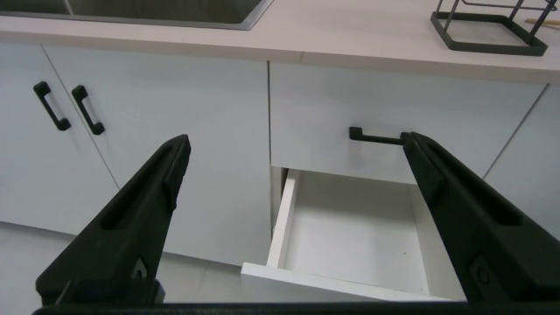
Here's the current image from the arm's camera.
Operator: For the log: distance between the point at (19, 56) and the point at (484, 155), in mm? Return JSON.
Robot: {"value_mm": 806}
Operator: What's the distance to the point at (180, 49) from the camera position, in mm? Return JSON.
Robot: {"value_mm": 413}
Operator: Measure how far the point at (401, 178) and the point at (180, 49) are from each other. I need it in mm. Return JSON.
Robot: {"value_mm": 427}
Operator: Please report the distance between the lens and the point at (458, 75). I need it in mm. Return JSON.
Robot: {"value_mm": 369}
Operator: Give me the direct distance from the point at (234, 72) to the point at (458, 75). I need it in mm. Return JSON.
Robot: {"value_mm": 312}
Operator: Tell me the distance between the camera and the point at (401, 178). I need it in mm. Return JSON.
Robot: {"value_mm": 522}
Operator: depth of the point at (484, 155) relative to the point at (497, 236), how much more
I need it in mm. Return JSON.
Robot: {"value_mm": 388}
